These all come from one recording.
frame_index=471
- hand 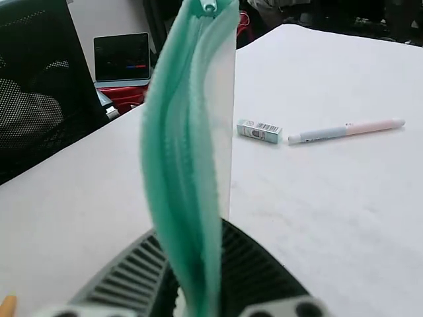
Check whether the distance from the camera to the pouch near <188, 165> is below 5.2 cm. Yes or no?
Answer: no
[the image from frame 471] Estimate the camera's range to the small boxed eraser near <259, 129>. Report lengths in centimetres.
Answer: Roughly 37.7 cm from the viewpoint.
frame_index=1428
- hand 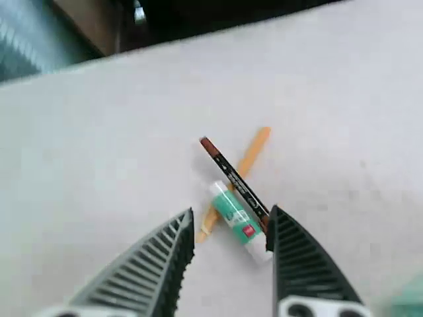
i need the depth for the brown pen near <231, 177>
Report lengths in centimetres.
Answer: Roughly 27.4 cm.
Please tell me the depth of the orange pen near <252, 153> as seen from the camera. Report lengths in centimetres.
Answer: Maybe 29.7 cm.
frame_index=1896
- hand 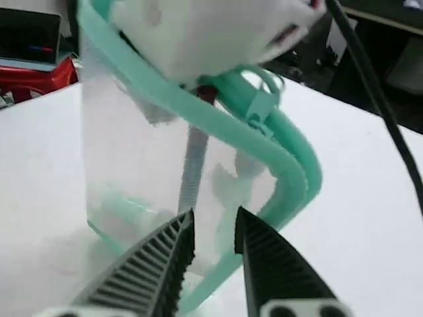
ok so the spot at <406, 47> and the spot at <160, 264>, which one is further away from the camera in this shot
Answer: The spot at <406, 47> lies farther out.
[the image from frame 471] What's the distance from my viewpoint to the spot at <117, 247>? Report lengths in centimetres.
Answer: 29.3 cm from the camera.
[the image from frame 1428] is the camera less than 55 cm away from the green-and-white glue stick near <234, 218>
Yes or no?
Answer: yes
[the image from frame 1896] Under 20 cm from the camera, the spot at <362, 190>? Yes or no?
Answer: no
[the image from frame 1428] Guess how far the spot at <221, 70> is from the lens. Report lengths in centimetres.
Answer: Looks like 36.4 cm.
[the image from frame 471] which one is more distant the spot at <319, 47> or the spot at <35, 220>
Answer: The spot at <319, 47> lies farther out.
